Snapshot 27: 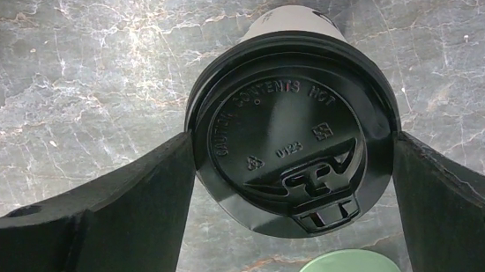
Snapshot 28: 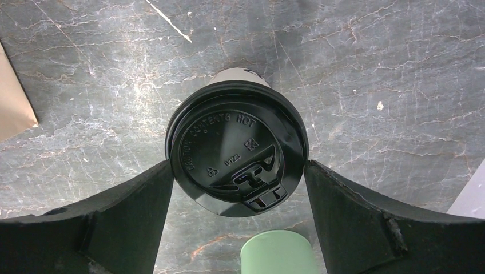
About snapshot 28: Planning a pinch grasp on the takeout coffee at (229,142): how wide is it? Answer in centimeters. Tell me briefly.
About 8.4cm, judging by the image.
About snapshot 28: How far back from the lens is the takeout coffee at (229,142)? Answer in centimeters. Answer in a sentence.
Its depth is about 13.9cm.
